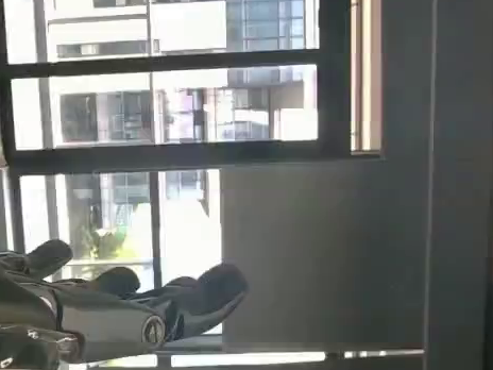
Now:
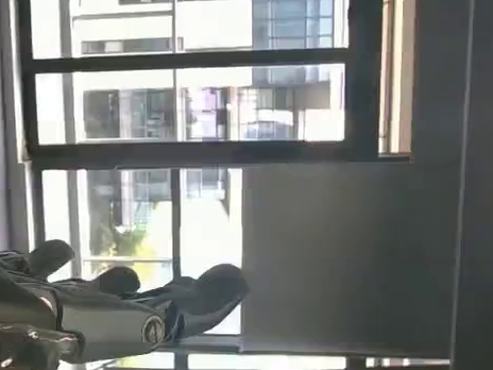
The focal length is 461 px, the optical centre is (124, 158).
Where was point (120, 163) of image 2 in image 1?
[99, 166]
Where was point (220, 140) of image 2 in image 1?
[198, 141]
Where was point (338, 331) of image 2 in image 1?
[317, 328]
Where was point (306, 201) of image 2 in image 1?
[283, 200]
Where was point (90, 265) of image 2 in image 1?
[71, 269]
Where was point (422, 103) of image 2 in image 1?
[391, 102]
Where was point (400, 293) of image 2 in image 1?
[375, 287]
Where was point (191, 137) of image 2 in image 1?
[169, 139]
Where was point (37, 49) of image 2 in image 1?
[12, 54]
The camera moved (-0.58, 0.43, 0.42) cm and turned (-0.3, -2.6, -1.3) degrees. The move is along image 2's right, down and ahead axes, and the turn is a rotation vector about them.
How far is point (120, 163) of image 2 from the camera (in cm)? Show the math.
Same point in image 1: (99, 166)
Lens distortion: small
With the camera's turn undone = (99, 166) rotated by (0.3, 2.6, 1.3) degrees = (120, 163)
Disparity in x = 120 - 120 = 0 px, too small to triangulate
Depth by eye ≈ 325.3 cm
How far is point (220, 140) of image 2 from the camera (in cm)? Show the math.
Same point in image 1: (198, 141)
Lens distortion: small
With the camera's turn undone = (198, 141) rotated by (0.3, 2.6, 1.3) degrees = (220, 140)
Disparity in x = 220 - 220 = 0 px, too small to triangulate
Depth by eye ≈ 314.5 cm
